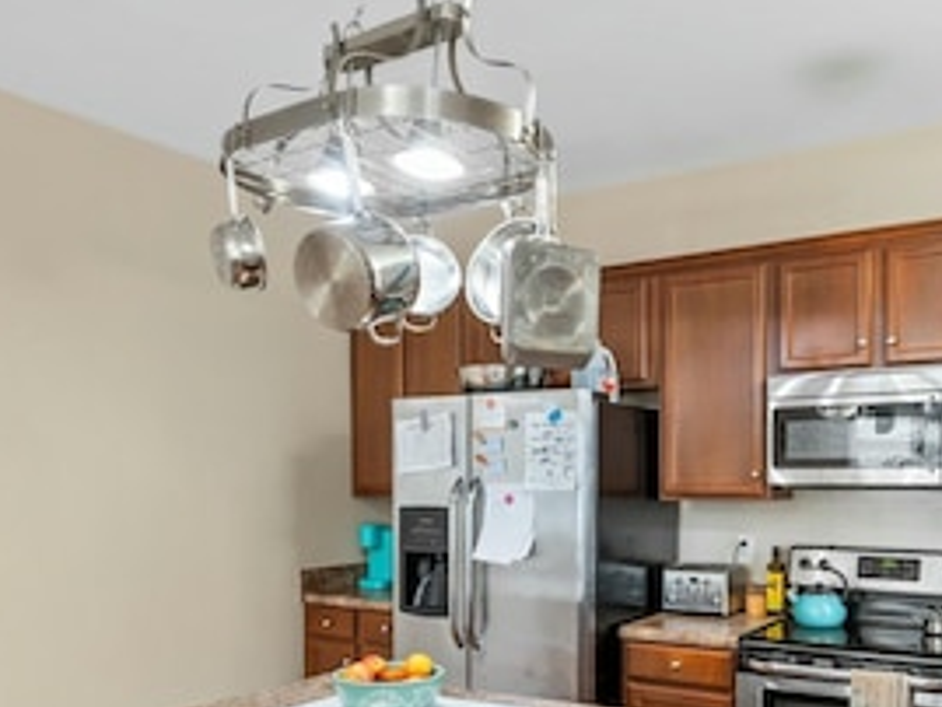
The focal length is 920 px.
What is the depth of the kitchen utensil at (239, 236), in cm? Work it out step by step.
Endpoints: (224, 166), (251, 291)
Actual span: about 29.8 cm
Apparent span = sqrt((251 - 224)^2 + (291 - 166)^2) = 128 px
Depth = focal length * actual span / apparent span = 920 * 29.8 / 128 = 214.2 cm
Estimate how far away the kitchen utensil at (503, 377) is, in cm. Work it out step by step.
Endpoints: (459, 378), (547, 376)
Actual span: about 33.8 cm
Apparent span = sqrt((547 - 459)^2 + (378 - 376)^2) = 88 px
Depth = focal length * actual span / apparent span = 920 * 33.8 / 88 = 353.4 cm
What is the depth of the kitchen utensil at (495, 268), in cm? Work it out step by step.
Endpoints: (524, 216), (478, 320)
Actual span: about 26.7 cm
Apparent span = sqrt((524 - 478)^2 + (320 - 216)^2) = 114 px
Depth = focal length * actual span / apparent span = 920 * 26.7 / 114 = 215.5 cm
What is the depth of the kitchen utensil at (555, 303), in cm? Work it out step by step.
Endpoints: (550, 235), (550, 369)
Actual span: about 28.1 cm
Apparent span = 369 - 235 = 134 px
Depth = focal length * actual span / apparent span = 920 * 28.1 / 134 = 192.9 cm
